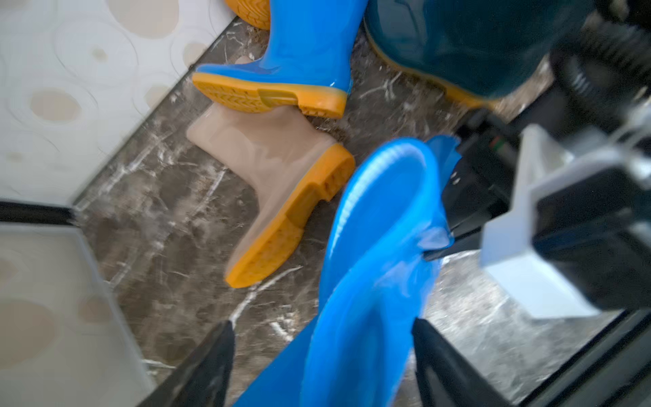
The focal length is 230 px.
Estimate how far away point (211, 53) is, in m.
0.450
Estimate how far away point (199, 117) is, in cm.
43.3
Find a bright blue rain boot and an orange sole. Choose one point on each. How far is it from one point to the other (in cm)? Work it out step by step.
Bright blue rain boot: at (301, 72), depth ~ 31.0 cm
Orange sole: at (270, 250), depth ~ 29.3 cm
Offset across the image ~ 22.7 cm
Depth offset = 31.0 - 29.3 = 1.7 cm
Straight-line distance = sqrt(offset across the image**2 + depth offset**2) = sqrt(22.7**2 + 1.7**2) = 22.8 cm
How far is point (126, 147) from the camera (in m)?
0.464
